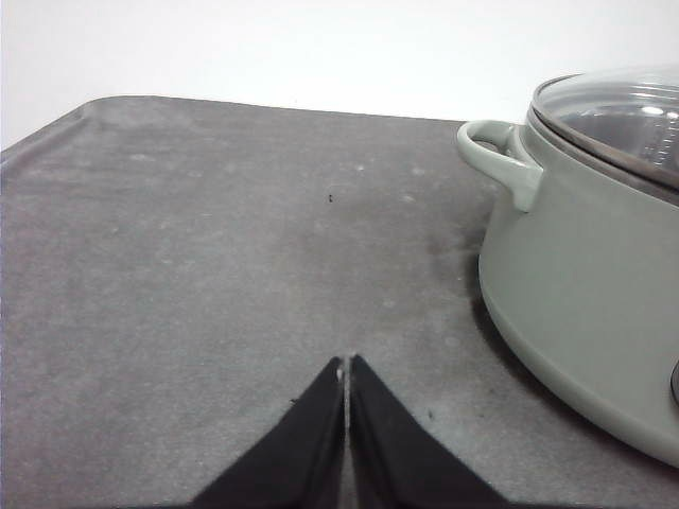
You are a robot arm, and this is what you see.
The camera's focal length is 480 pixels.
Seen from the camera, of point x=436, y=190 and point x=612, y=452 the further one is point x=436, y=190.
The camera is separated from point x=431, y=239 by 418 mm.
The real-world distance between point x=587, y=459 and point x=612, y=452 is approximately 16 mm.
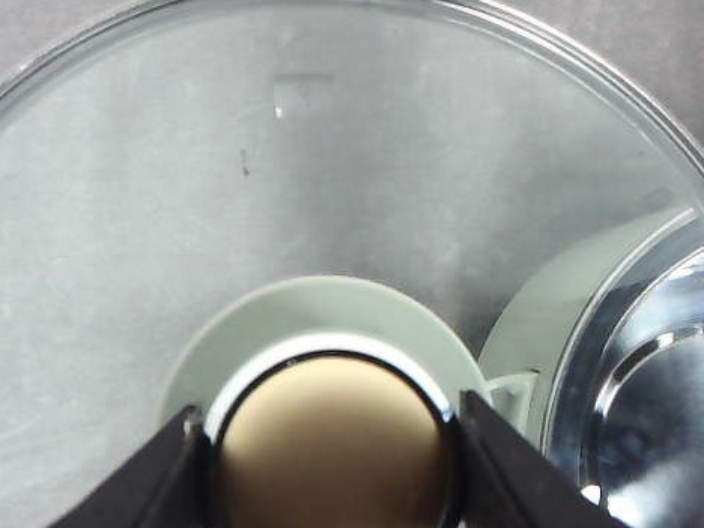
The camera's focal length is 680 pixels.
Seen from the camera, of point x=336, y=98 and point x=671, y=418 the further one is point x=336, y=98.
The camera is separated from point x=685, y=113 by 413 mm.
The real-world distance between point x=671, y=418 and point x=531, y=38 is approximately 209 mm.
